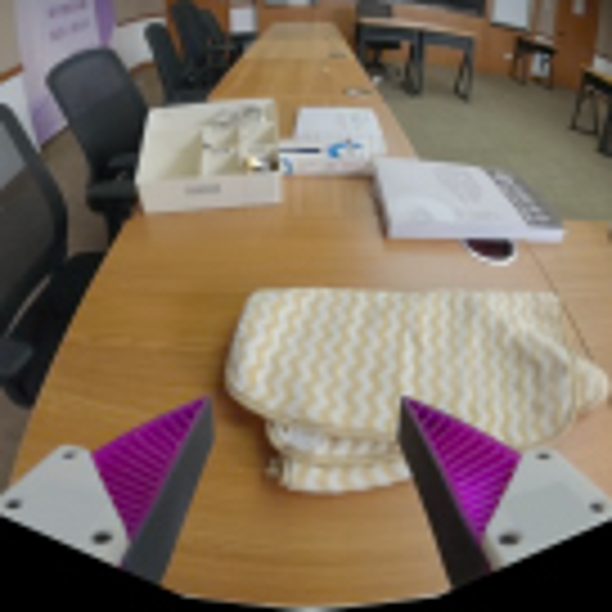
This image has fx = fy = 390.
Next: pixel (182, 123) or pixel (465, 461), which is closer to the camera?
Pixel (465, 461).

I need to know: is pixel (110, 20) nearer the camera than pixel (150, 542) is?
No.

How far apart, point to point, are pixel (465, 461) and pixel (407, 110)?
3.62m.

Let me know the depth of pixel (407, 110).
3.13m.

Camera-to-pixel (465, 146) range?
2.60m.

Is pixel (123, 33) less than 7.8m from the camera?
Yes.

